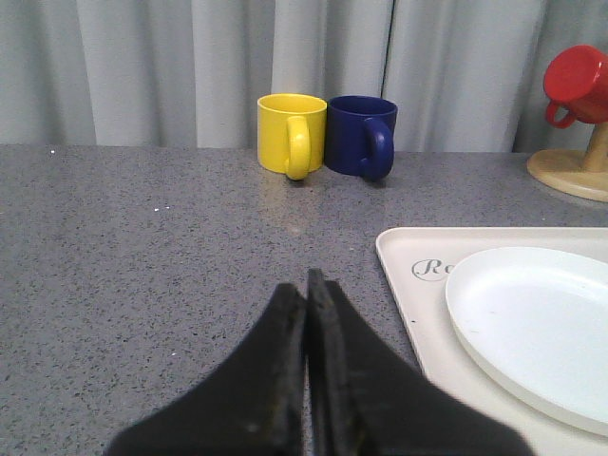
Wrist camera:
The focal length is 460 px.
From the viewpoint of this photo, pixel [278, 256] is 43 centimetres away.
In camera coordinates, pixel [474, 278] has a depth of 39 centimetres.
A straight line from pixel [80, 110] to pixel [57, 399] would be 48 centimetres long.
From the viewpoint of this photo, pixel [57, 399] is 28 centimetres away.
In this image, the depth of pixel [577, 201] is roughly 55 centimetres.
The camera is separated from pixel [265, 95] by 66 centimetres.
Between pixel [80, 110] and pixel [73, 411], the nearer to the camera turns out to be pixel [73, 411].
